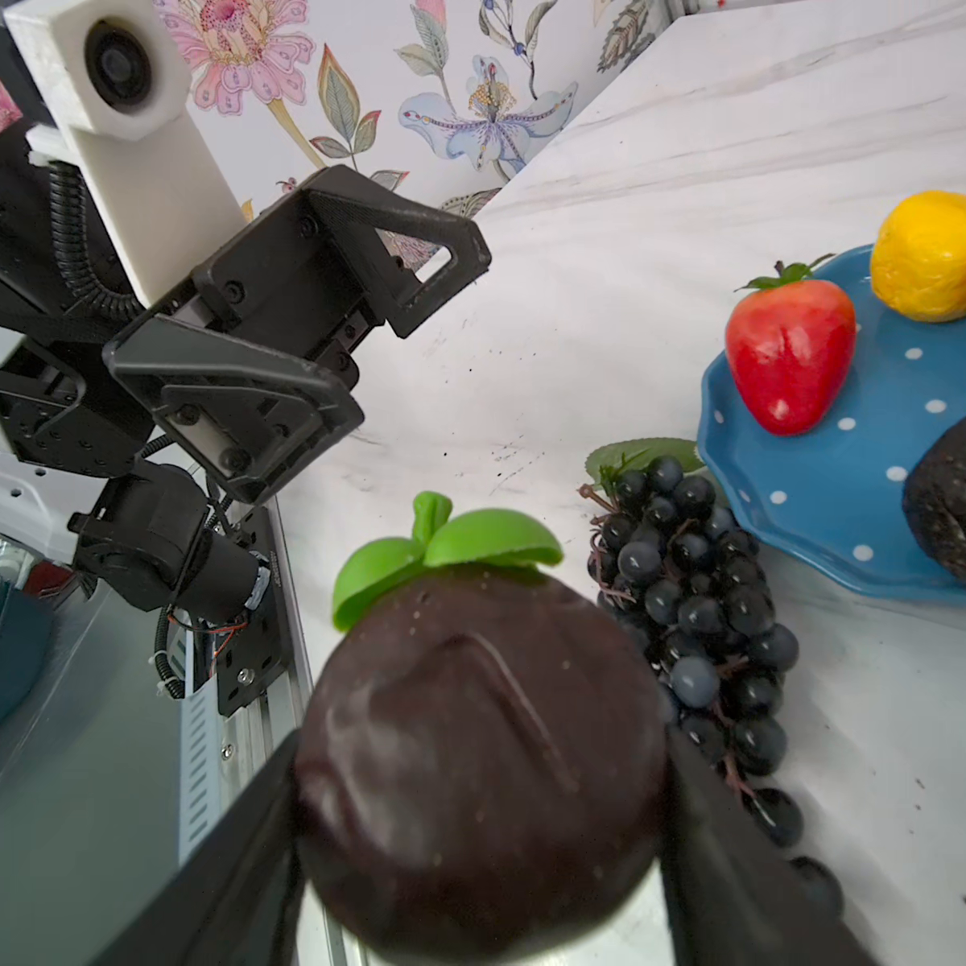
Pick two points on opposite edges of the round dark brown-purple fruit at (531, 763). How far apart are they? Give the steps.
Physical span: about 5.3 cm
Edges: (295, 766), (665, 762)
Apparent span = sqrt((665 - 295)^2 + (766 - 762)^2) = 370 px
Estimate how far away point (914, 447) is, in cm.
24.7
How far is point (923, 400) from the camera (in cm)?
25.5
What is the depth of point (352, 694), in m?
0.077
